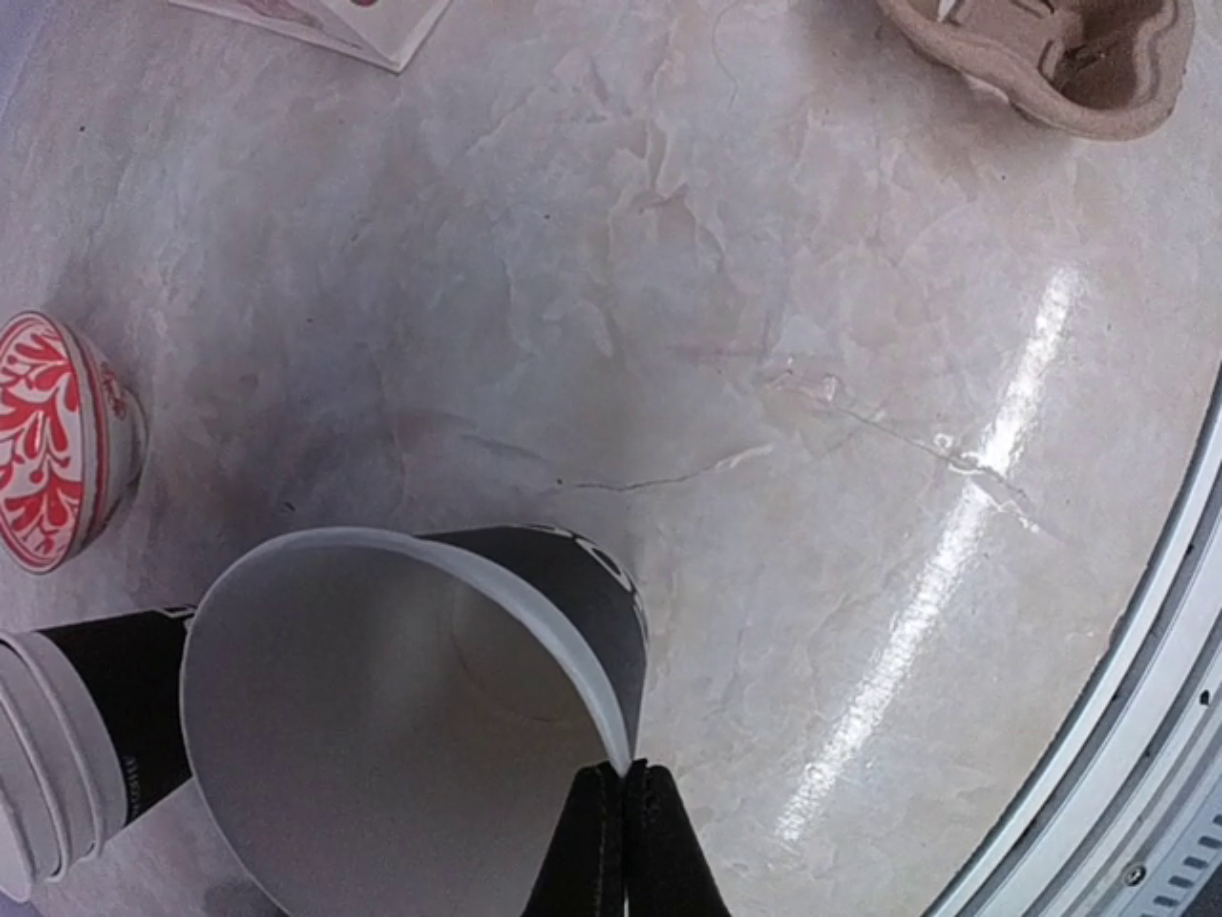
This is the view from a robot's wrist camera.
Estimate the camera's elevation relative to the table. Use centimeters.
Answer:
21.3
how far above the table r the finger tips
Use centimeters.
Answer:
12.5
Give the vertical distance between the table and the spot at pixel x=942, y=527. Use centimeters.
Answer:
0.0
